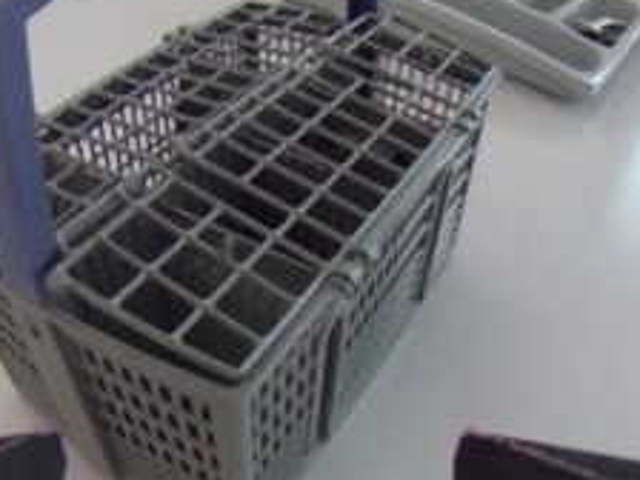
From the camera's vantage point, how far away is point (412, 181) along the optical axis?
22.5 centimetres

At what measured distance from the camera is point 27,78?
5.47 inches

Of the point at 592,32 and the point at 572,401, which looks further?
the point at 592,32

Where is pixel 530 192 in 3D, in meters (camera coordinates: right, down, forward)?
(0.142, -0.033, 0.421)

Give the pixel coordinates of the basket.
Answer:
(227, 250)

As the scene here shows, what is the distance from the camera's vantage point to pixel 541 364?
0.31 meters

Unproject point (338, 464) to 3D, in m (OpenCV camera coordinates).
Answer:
(0.009, 0.096, 0.268)

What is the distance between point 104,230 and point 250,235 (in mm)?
44

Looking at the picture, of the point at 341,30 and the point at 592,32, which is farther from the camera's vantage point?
the point at 592,32

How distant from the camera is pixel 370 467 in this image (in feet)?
0.88

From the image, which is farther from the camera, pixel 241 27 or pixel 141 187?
pixel 241 27

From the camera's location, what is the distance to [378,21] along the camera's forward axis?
1.006ft

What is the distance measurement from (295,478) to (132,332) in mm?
119

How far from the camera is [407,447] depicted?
0.28m

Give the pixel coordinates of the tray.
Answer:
[487, 12]

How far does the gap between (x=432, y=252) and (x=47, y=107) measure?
0.34 meters

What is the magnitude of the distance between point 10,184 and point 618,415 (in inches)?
11.29

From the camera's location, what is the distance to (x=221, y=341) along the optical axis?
0.554 ft

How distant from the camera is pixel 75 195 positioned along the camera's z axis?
0.668ft
